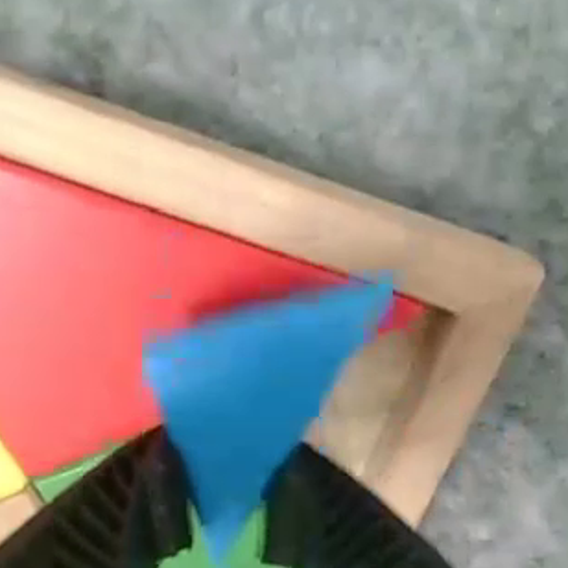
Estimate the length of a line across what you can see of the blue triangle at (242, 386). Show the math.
Physical span ≈ 2.4 cm
Opposite edges: (162, 336), (307, 427)
Span in pixels = √((307 - 162)² + (427 - 336)²) = 171 px
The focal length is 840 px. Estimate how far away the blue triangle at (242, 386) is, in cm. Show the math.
Depth = focal length × physical span / span in pixels = 840 × 2.4 / 171 = 11.8 cm
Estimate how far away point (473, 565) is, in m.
0.151
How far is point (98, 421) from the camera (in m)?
0.129
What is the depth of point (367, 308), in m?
0.111
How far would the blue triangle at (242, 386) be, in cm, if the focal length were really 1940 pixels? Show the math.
Depth = focal length × physical span / span in pixels = 1940 × 2.4 / 171 = 27.2 cm
